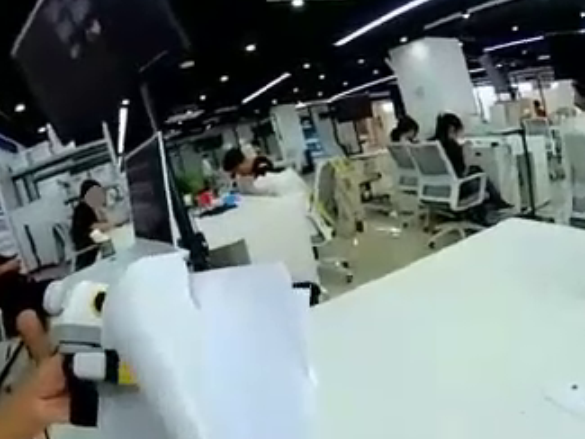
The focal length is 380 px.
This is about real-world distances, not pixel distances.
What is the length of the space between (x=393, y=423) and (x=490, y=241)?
2.292 ft

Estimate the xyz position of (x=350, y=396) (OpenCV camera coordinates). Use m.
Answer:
(0.087, 0.236, 0.475)

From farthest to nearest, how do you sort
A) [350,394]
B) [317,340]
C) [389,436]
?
1. [317,340]
2. [350,394]
3. [389,436]

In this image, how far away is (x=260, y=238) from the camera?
2.303 meters

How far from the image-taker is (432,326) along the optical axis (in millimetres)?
607

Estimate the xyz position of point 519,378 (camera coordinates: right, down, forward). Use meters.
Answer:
(0.321, 0.191, 0.416)

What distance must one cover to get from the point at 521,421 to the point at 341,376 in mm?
278

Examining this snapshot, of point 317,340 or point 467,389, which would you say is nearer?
point 467,389

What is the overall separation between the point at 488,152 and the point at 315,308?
10.353ft

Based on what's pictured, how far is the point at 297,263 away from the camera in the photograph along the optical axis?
7.758 ft

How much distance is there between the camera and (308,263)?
238.1 cm

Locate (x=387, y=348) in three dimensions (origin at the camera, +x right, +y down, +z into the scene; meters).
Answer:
(0.160, 0.199, 0.574)

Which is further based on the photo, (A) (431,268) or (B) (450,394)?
(A) (431,268)

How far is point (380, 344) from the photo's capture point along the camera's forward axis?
1.938ft

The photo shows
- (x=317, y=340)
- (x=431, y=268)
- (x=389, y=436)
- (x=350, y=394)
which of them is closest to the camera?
(x=389, y=436)

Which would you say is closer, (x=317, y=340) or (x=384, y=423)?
(x=384, y=423)

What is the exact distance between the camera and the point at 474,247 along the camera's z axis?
3.033 feet

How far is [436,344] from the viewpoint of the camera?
21.64 inches

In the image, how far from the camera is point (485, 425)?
0.357m

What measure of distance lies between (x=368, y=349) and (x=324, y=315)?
172mm

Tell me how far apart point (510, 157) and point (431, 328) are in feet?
11.211

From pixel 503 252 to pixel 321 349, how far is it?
550 millimetres

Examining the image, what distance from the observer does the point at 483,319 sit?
1.923ft
